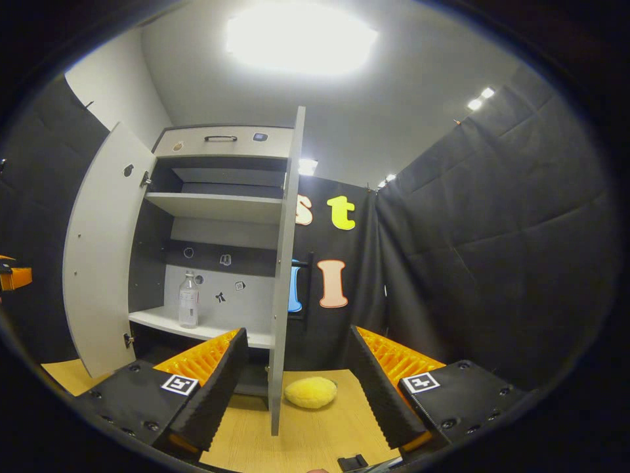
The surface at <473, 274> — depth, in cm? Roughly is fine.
59 cm
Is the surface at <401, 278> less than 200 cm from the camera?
yep
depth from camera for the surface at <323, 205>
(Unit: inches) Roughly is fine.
53 in
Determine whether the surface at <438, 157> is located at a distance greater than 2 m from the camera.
nope
